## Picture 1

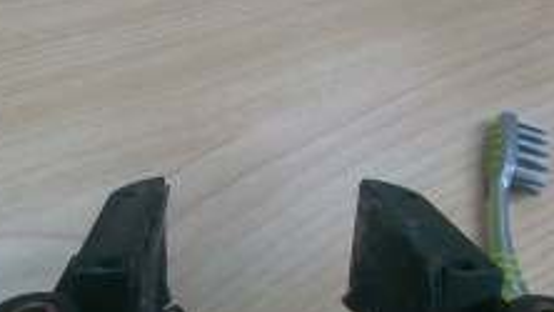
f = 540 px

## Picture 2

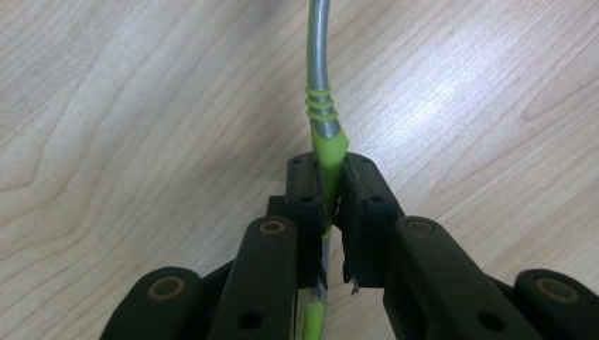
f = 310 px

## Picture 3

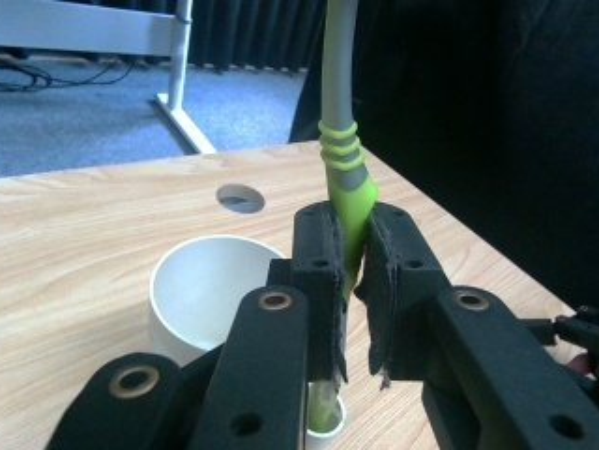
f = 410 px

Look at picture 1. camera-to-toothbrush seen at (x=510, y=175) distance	18.6 cm
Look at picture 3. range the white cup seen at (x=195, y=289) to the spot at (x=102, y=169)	23.0 cm
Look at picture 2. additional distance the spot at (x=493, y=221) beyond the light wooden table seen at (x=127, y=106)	2.0 cm
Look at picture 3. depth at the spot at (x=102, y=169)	39.6 cm
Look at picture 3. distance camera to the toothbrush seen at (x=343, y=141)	9.3 cm
